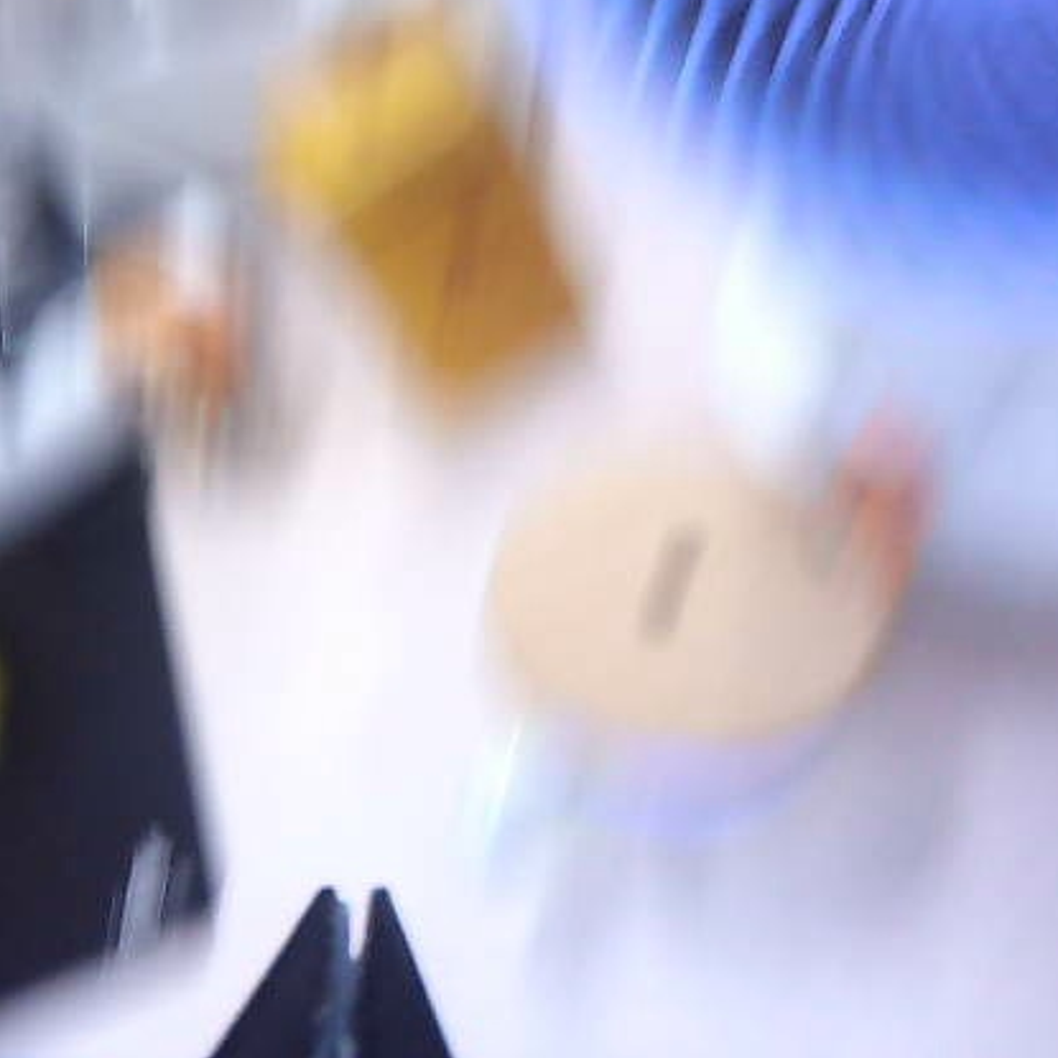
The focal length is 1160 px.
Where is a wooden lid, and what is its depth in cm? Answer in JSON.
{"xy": [674, 595], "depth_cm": 29.9}
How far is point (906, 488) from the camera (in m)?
0.282
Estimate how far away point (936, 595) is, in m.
0.331
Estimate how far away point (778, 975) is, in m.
0.308
